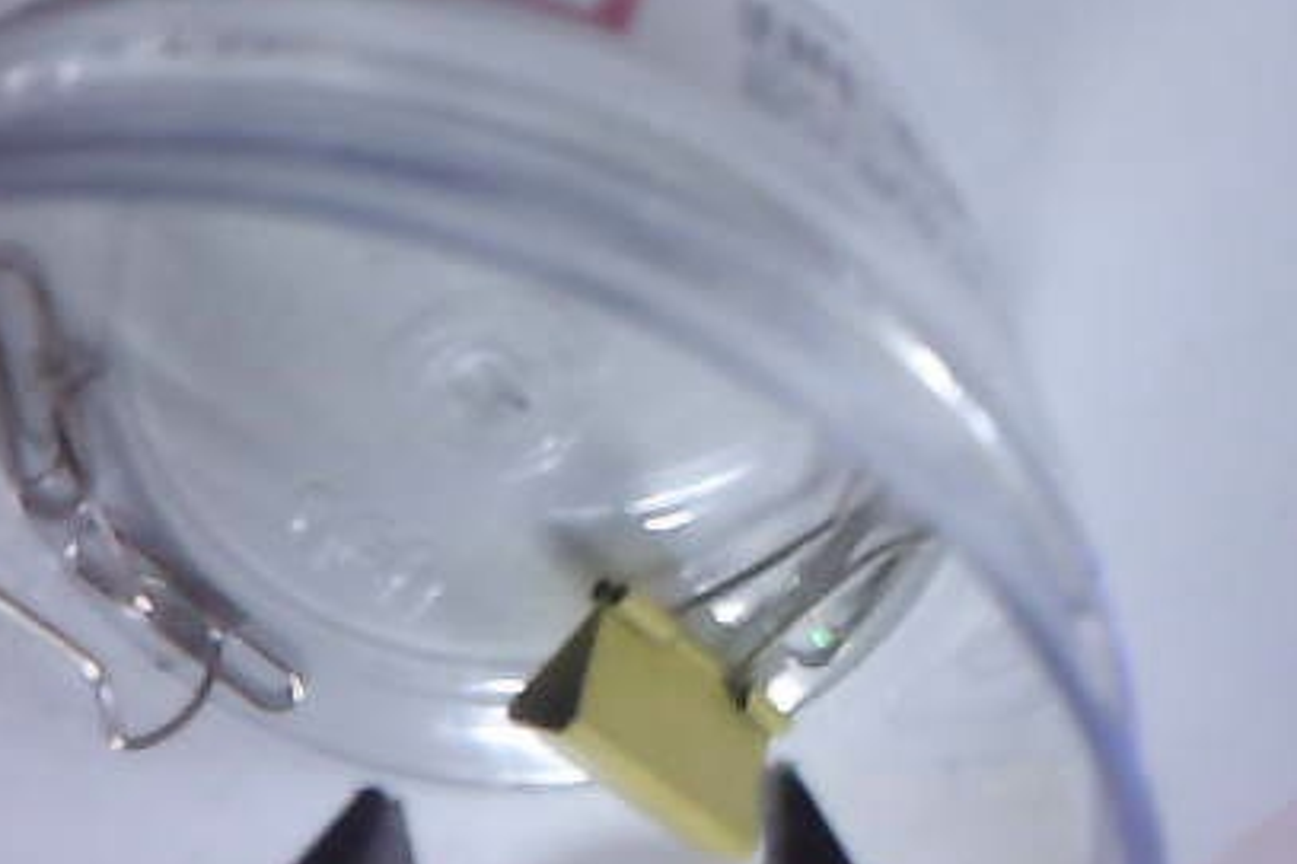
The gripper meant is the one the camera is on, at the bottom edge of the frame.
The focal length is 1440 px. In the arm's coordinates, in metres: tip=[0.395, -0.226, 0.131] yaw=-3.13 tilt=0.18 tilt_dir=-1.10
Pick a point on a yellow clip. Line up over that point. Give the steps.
Yellow clip: pixel (654, 725)
Spot straight below the gripper: (673, 473)
Error right in the image ≈ 0.000 m
Error up in the image ≈ -0.021 m
Image right, in the arm's axes = (cos(yaw), sin(yaw)) = (cos(-3.13), sin(-3.13)) = (-1.000, -0.012)
Image up, in the arm's axes = (-sin(yaw), cos(yaw)) = (0.012, -1.000)
Move = error right × image right + error up × image up = 0.000 × (-1.000, -0.012) + (-0.021) × (0.012, -1.000) = (0.000, 0.021) m
New position = tip + move = (0.395, -0.226) + (0.000, 0.021) = (0.395, -0.205) m
Distance to move = √(0.000² + 0.021²) = 0.021 m
Lined up before the move (within 0.02 m)? 0.021 ≥ 0.02, so no
